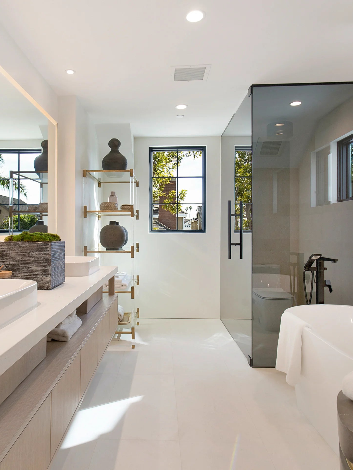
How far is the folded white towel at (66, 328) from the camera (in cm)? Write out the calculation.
Opposite edges: (47, 340), (77, 316)
Physical size ≈ 19.1 cm
Size in the image = √((77 − 47)² + (340 − 316)²) = 38 px
Focal length ≈ 330 px
Distance from the camera = focal length × physical size / size in the image = 330 × 19.1 / 38 = 165.9 cm
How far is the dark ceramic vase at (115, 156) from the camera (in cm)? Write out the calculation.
Opposite edges: (114, 138), (114, 170)
Physical size ≈ 33.3 cm
Size in the image = 170 − 138 = 32 px
Distance from the camera = focal length × physical size / size in the image = 330 × 33.3 / 32 = 343.4 cm
